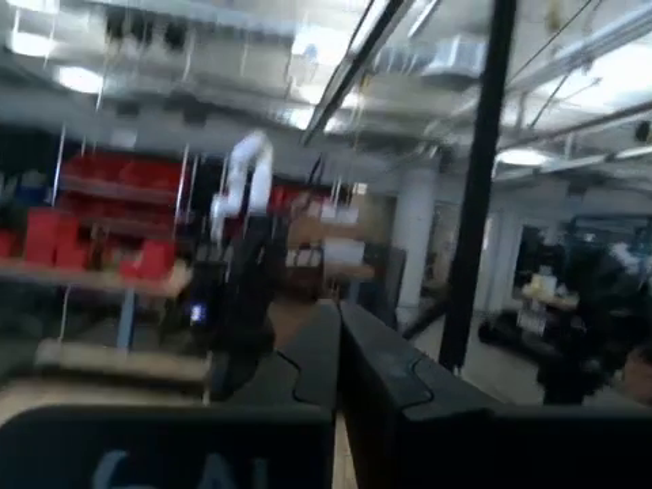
Operator: What's the distance between pixel (150, 273) and pixel (560, 140), in feet?
Robot: 15.0
Operator: What's the length of the vector from pixel (201, 75) to pixel (522, 68), in feet?
Robot: 9.7
Operator: Pixel (583, 207) to pixel (232, 299), how far, in feet?
Robot: 17.4
Operator: What's the z-distance of pixel (583, 207) from the camera, in feet?
Robot: 16.5
Operator: Give me the depth of pixel (232, 299). Answer in feet.
Robot: 2.2
Operator: How far does pixel (522, 68) lie from the point of view of this shot, in feet?
Robot: 12.5
Operator: Who's closer to the camera, pixel (560, 140) or pixel (150, 273)?
Robot: pixel (150, 273)
